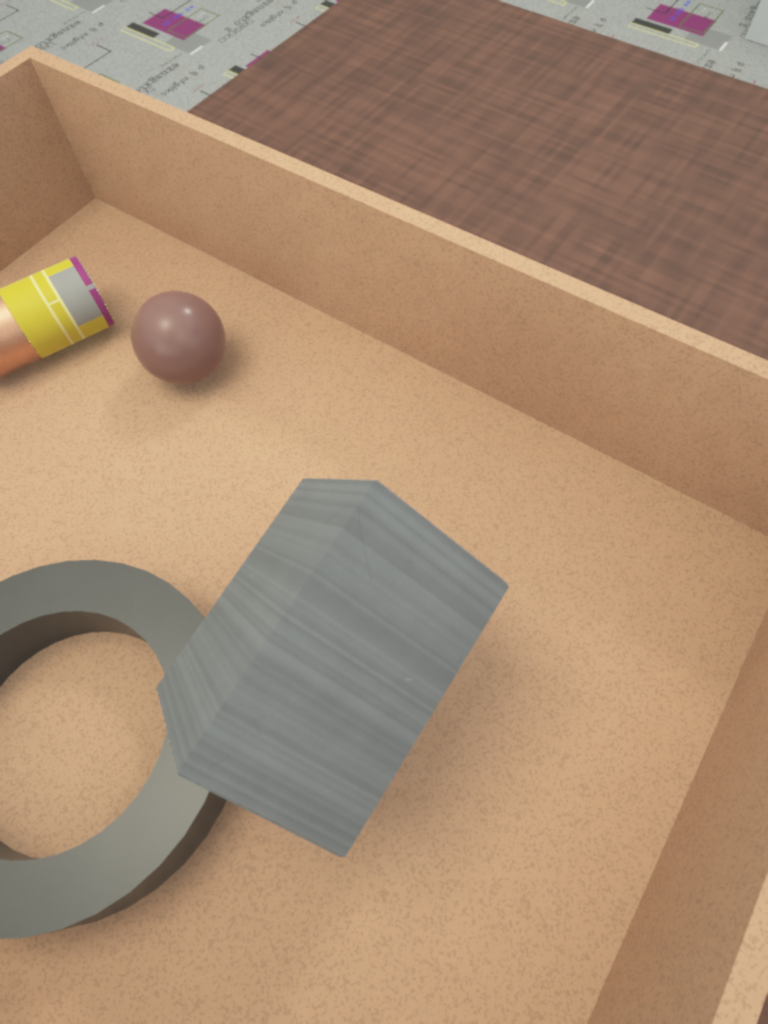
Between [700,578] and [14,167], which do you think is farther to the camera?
[14,167]

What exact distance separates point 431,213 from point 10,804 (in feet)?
1.079

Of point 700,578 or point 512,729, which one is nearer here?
point 512,729

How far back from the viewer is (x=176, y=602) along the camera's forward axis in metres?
0.226

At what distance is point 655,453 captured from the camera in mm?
259

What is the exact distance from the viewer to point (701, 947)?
0.151m

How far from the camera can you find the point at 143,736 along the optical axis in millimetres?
229

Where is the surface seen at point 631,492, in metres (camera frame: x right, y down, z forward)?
(0.101, -0.008, 0.268)

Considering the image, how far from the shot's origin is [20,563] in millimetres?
261

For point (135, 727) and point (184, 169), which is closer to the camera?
point (135, 727)

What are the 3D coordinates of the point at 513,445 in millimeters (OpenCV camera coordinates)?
(55, -28, 280)

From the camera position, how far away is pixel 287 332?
0.313 m

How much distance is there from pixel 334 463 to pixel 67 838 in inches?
6.49

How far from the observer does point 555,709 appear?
22.9cm

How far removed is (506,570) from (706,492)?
86mm

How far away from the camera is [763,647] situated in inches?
8.84

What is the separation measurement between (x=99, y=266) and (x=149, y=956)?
0.305 meters
